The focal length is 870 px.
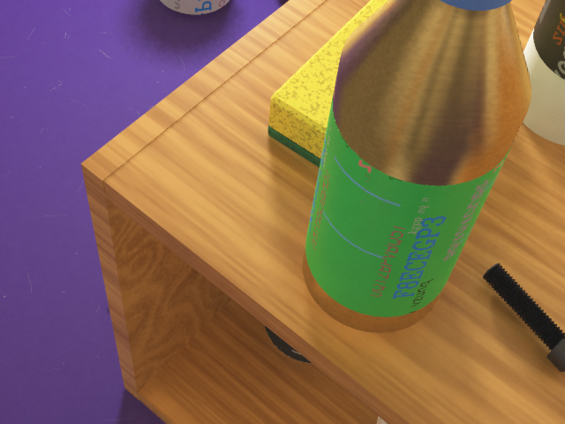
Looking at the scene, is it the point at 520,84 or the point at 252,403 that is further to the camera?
the point at 252,403

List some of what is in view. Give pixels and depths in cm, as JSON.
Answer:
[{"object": "bolt", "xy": [529, 313], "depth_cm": 36.7}]

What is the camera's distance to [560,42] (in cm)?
39.3

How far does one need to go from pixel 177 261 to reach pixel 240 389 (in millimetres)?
136

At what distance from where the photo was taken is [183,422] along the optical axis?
0.603m

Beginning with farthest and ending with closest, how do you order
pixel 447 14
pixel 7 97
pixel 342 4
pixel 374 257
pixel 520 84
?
pixel 7 97 → pixel 342 4 → pixel 374 257 → pixel 520 84 → pixel 447 14

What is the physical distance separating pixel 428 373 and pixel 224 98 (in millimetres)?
169

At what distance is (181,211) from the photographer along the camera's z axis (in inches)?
15.54

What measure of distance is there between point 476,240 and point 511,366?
62 mm

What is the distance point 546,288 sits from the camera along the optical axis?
38.7cm

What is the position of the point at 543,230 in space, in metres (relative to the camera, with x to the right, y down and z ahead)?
(0.121, 0.009, 0.404)

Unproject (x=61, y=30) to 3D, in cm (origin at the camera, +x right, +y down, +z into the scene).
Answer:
(-20.7, -17.0, 81.8)

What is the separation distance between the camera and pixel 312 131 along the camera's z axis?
396 mm

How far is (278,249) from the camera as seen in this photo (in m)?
0.387

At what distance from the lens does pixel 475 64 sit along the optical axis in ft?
0.824

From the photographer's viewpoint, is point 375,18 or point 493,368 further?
point 493,368

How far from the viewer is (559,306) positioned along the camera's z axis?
38.2 centimetres

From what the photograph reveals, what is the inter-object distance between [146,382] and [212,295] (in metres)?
0.077
